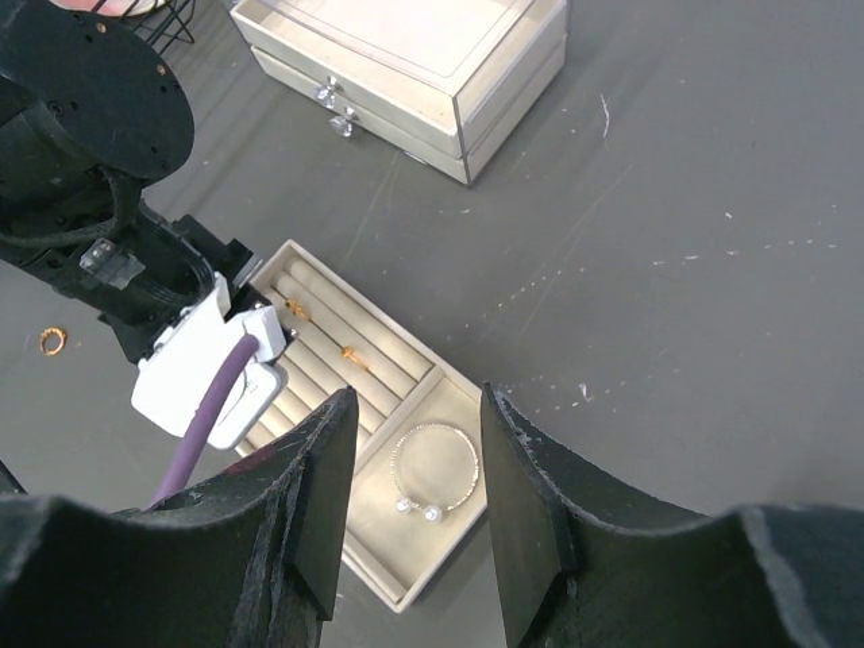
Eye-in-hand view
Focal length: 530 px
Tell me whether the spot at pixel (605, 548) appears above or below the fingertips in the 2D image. below
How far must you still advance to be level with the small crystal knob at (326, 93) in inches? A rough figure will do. 12 in
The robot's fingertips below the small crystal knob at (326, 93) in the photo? yep
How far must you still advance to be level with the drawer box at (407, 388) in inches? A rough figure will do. 5 in
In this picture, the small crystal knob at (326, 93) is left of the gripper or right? left
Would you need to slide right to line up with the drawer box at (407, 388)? nope
